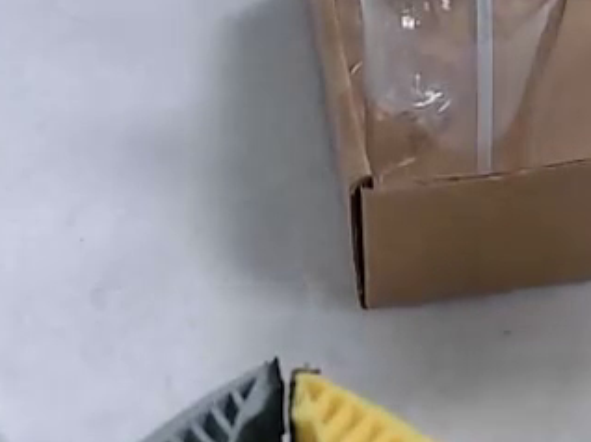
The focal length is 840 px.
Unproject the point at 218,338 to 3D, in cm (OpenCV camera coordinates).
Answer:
(-2.0, 3.0, 21.5)

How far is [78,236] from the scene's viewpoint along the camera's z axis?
0.239m

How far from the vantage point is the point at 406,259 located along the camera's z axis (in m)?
0.201

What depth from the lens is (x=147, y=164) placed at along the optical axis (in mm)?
254

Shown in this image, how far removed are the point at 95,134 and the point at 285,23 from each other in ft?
0.252

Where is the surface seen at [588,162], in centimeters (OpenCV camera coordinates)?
(6.5, -1.3, 18.3)

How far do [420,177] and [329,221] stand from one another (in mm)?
54

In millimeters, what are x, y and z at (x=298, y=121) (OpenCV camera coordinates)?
(1, -31, 261)

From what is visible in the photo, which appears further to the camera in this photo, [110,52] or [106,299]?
[110,52]

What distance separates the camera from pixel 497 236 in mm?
199

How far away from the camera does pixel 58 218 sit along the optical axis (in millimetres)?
244

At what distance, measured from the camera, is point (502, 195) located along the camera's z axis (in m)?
0.187

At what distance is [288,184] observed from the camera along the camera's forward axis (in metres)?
0.246

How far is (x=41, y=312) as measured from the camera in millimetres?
224

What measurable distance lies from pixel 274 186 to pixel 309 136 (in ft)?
0.072

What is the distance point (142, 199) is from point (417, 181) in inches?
3.78

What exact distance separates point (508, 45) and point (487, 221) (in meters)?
0.045

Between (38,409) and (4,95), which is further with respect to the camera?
(4,95)

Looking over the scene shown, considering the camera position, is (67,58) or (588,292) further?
(67,58)

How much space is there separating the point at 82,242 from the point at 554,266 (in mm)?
128

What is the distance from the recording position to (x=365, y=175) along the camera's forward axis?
0.584 ft
